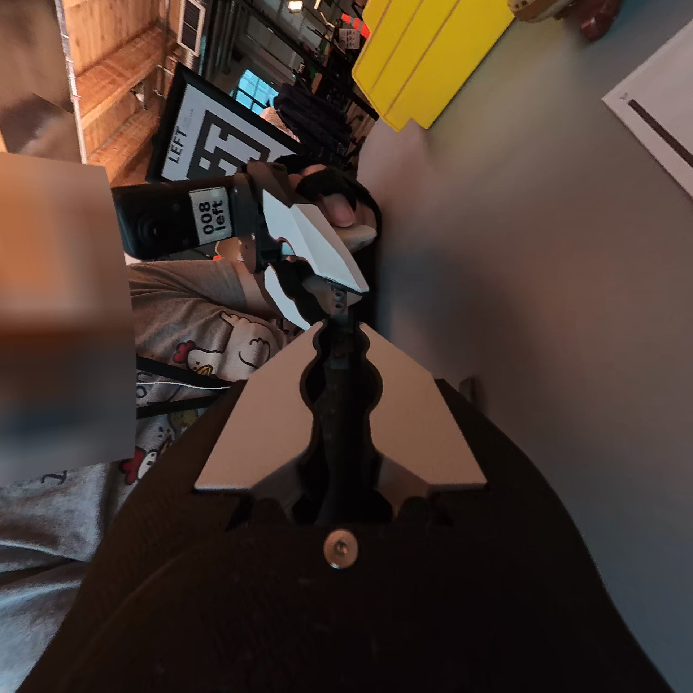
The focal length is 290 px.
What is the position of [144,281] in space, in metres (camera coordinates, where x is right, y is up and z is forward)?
(-0.278, 0.089, 0.400)

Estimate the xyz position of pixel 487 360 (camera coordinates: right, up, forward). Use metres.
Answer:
(0.078, -0.008, 0.162)

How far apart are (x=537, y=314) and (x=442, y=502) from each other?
12.3 centimetres

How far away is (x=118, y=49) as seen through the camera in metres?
4.466

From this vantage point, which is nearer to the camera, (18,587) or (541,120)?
(541,120)

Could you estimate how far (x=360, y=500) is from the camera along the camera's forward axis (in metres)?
0.198

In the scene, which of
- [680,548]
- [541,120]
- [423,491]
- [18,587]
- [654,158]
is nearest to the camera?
[423,491]

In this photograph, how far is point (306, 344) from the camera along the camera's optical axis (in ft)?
0.367

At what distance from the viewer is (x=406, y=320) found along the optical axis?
24.1 cm

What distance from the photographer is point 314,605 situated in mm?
44

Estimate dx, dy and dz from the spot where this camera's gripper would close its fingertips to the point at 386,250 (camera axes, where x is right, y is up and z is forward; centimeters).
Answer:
(4.5, 9.2, 16.6)

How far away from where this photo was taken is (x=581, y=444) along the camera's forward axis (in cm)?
11.2

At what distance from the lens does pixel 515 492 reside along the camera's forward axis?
63 millimetres

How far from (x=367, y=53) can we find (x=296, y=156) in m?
0.113

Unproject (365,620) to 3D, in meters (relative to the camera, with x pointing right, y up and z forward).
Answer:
(0.003, -0.040, 0.042)

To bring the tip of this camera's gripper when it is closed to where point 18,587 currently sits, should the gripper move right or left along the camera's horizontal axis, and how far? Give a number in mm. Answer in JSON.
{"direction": "left", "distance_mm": 266}

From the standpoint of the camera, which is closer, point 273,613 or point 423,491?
point 273,613

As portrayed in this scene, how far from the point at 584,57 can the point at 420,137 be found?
0.197m

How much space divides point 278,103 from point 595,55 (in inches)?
129.42

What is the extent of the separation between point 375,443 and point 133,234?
0.209m

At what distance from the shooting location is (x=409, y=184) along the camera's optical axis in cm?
32.9

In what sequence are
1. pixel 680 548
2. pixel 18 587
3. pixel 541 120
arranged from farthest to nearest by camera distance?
1. pixel 18 587
2. pixel 541 120
3. pixel 680 548

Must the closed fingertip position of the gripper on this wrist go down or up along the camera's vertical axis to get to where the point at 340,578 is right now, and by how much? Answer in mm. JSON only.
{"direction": "down", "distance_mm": 50}

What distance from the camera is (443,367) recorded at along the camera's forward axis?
0.616 ft

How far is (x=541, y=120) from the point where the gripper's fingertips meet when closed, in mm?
188

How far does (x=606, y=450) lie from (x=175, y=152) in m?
0.871

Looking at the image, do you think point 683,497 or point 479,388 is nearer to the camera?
point 683,497
